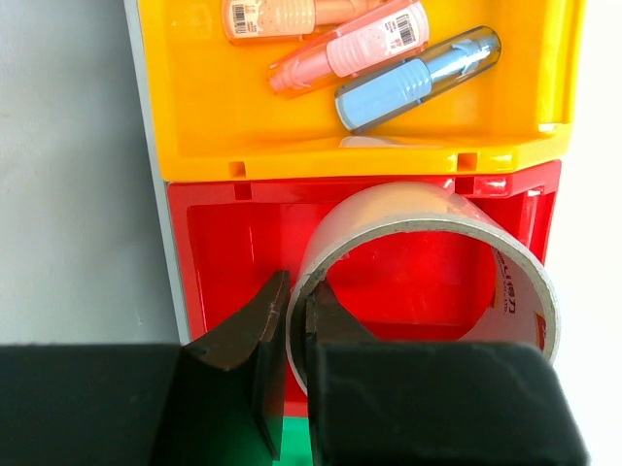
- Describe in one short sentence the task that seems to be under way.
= The gripper seems to be moving a ring-shaped roll into or out of a bin.
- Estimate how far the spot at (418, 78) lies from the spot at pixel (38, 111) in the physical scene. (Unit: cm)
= 23
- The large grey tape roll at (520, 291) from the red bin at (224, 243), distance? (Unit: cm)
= 14
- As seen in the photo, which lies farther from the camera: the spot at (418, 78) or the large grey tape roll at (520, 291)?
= spot at (418, 78)
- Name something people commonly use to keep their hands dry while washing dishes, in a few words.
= A pair of rubber gloves
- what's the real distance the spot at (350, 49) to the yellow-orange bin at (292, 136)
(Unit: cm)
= 6
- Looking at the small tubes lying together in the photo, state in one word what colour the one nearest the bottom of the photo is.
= Blue
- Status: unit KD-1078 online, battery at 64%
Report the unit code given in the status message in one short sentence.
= The unit code is KD-1078.
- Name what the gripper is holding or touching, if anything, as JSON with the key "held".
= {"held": "tape roll"}
